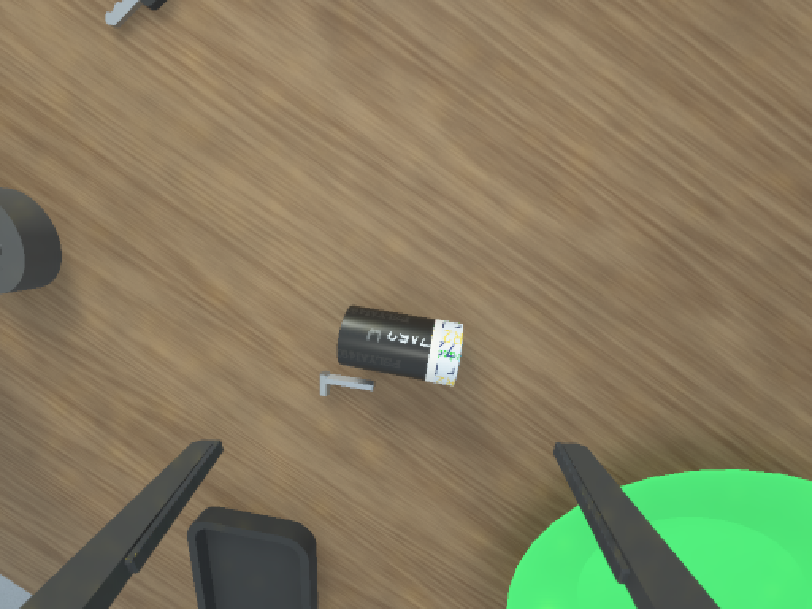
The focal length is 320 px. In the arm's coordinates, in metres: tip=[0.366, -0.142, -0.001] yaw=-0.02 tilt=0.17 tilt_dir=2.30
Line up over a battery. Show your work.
Battery: at (400, 344)
Where the gripper would land: (410, 366)
Error right in the image: about -0.005 m
Error up in the image: about 0.011 m
Image right, in the arm's axes = (cos(yaw), sin(yaw)) = (cos(-0.02), sin(-0.02)) = (1.000, -0.020)
Image up, in the arm's axes = (-sin(yaw), cos(yaw)) = (0.020, 1.000)
Move = error right * image right + error up * image up = -0.005 * (1.000, -0.020) + 0.011 * (0.020, 1.000) = (-0.005, 0.011) m
Goal = tip + move = (0.366, -0.142) + (-0.005, 0.011) = (0.361, -0.131) m
Distance to move = sqrt((-0.005)^2 + 0.011^2) = 0.012 m
Already lined up (within 0.02 m)? 0.012 < 0.02, so yes
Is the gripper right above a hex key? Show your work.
Hex key: at (343, 381)
Where the gripper would land: (410, 366)
Error right in the image: about -0.046 m
Error up in the image: about -0.025 m
Image right, in the arm's axes = (cos(yaw), sin(yaw)) = (cos(-0.02), sin(-0.02)) = (1.000, -0.020)
Image up, in the arm's axes = (-sin(yaw), cos(yaw)) = (0.020, 1.000)
Move = error right * image right + error up * image up = -0.046 * (1.000, -0.020) + (-0.025) * (0.020, 1.000) = (-0.046, -0.024) m
Goal = tip + move = (0.366, -0.142) + (-0.046, -0.024) = (0.320, -0.166) m
Distance to move = sqrt((-0.046)^2 + (-0.024)^2) = 0.052 m
Lined up (within 0.02 m)? 0.052 >= 0.02, so no
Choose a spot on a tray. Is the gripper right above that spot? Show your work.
Tray: at (252, 562)
Where the gripper would land: (410, 366)
Error right in the image: about -0.130 m
Error up in the image: about -0.188 m
Image right, in the arm's axes = (cos(yaw), sin(yaw)) = (cos(-0.02), sin(-0.02)) = (1.000, -0.020)
Image up, in the arm's axes = (-sin(yaw), cos(yaw)) = (0.020, 1.000)
Move = error right * image right + error up * image up = -0.130 * (1.000, -0.020) + (-0.188) * (0.020, 1.000) = (-0.134, -0.185) m
Goal = tip + move = (0.366, -0.142) + (-0.134, -0.185) = (0.232, -0.327) m
Distance to move = sqrt((-0.134)^2 + (-0.185)^2) = 0.228 m
Lined up (within 0.02 m)? 0.228 >= 0.02, so no
